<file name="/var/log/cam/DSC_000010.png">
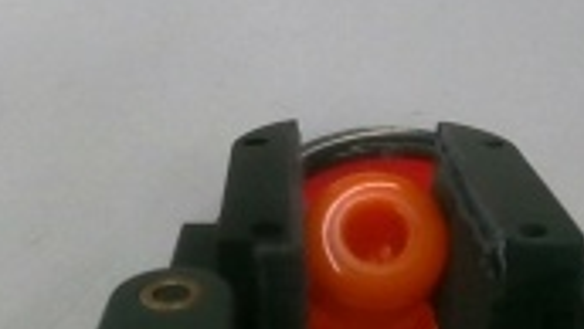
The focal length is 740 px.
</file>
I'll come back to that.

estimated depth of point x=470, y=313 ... 8.5 centimetres
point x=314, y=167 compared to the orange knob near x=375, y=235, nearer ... The orange knob near x=375, y=235
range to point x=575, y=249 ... 7.6 centimetres
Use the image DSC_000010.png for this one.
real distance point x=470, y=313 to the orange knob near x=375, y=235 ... 2.0 centimetres
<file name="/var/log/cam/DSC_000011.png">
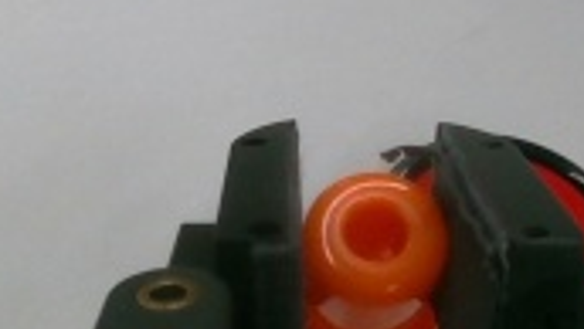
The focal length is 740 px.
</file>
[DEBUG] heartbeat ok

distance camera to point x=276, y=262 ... 8.1 centimetres
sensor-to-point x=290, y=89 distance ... 22.9 centimetres
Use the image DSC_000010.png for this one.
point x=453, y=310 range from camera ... 9.1 centimetres
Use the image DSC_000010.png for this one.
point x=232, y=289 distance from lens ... 7.4 centimetres
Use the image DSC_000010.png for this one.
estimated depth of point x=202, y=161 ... 14.6 centimetres
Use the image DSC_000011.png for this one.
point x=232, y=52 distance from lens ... 23.7 centimetres
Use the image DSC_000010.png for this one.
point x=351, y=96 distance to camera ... 15.5 centimetres
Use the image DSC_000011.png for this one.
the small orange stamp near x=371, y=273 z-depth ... 10.0 centimetres
